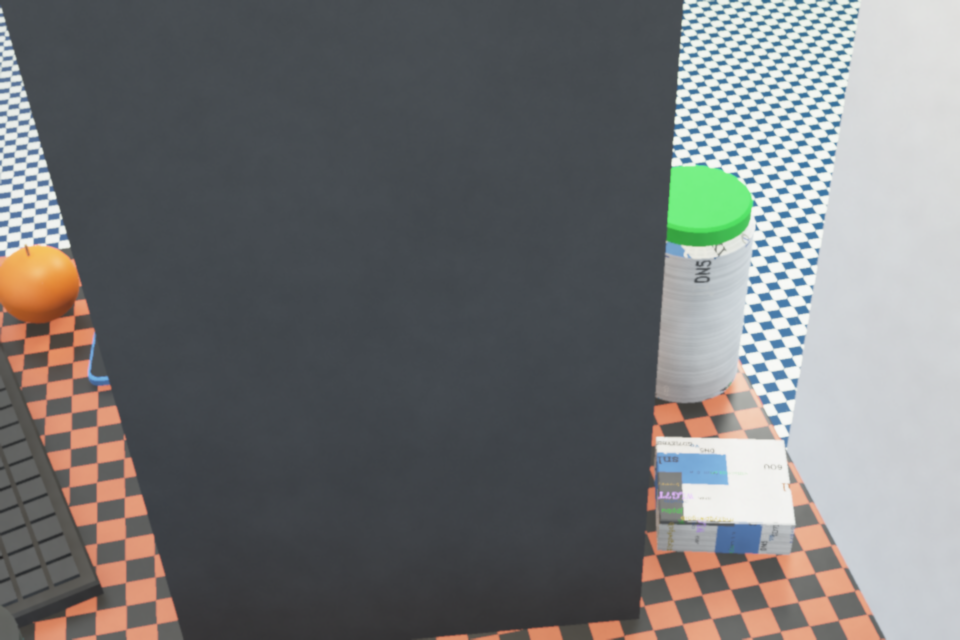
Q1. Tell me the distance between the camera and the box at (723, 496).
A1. ~84.4 centimetres

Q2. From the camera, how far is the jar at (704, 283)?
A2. ~87.2 centimetres

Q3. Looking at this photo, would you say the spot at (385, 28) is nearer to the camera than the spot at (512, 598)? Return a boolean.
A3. true

